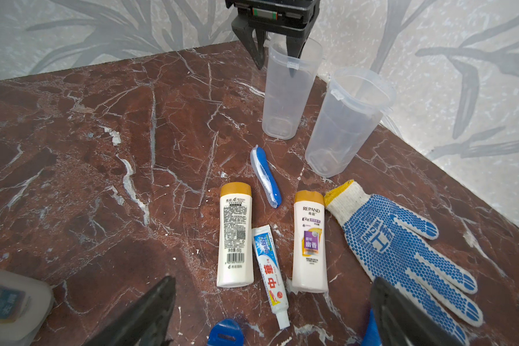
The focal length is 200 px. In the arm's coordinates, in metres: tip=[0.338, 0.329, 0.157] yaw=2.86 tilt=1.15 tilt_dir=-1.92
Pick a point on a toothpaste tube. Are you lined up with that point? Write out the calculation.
Toothpaste tube: pixel (269, 262)
Spot straight below the gripper: (253, 315)
Error right in the picture ≈ 0.016 m
Error up in the picture ≈ 0.047 m
Picture right, in the arm's axes = (cos(yaw), sin(yaw)) = (cos(2.86), sin(2.86)) = (-0.961, 0.278)
Picture up, in the arm's axes = (-sin(yaw), cos(yaw)) = (-0.278, -0.961)
Move = error right · picture right + error up · picture up = 0.016 · (-0.961, 0.278) + 0.047 · (-0.278, -0.961) = (-0.028, -0.041) m
Target = tip + move = (0.338, 0.329) + (-0.028, -0.041) = (0.310, 0.288) m
Length of the move = √((-0.028)² + (-0.041)²) = 0.050 m
Lined up (within 0.02 m)? 0.050 ≥ 0.02, so no
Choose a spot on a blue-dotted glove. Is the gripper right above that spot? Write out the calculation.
Blue-dotted glove: pixel (397, 245)
Spot straight below the gripper: (253, 315)
Error right in the picture ≈ 0.197 m
Error up in the picture ≈ 0.080 m
Picture right, in the arm's axes = (cos(yaw), sin(yaw)) = (cos(2.86), sin(2.86)) = (-0.961, 0.278)
Picture up, in the arm's axes = (-sin(yaw), cos(yaw)) = (-0.278, -0.961)
Move = error right · picture right + error up · picture up = 0.197 · (-0.961, 0.278) + 0.080 · (-0.278, -0.961) = (-0.212, -0.022) m
Target = tip + move = (0.338, 0.329) + (-0.212, -0.022) = (0.126, 0.307) m
Length of the move = √((-0.212)² + (-0.022)²) = 0.213 m
Lined up (within 0.02 m)? 0.213 ≥ 0.02, so no
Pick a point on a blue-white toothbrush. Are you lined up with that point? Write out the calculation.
Blue-white toothbrush: pixel (266, 176)
Spot straight below the gripper: (253, 315)
Error right in the picture ≈ 0.008 m
Error up in the picture ≈ 0.163 m
Picture right, in the arm's axes = (cos(yaw), sin(yaw)) = (cos(2.86), sin(2.86)) = (-0.961, 0.278)
Picture up, in the arm's axes = (-sin(yaw), cos(yaw)) = (-0.278, -0.961)
Move = error right · picture right + error up · picture up = 0.008 · (-0.961, 0.278) + 0.163 · (-0.278, -0.961) = (-0.053, -0.154) m
Target = tip + move = (0.338, 0.329) + (-0.053, -0.154) = (0.285, 0.175) m
Length of the move = √((-0.053)² + (-0.154)²) = 0.163 m
Lined up (within 0.02 m)? 0.163 ≥ 0.02, so no
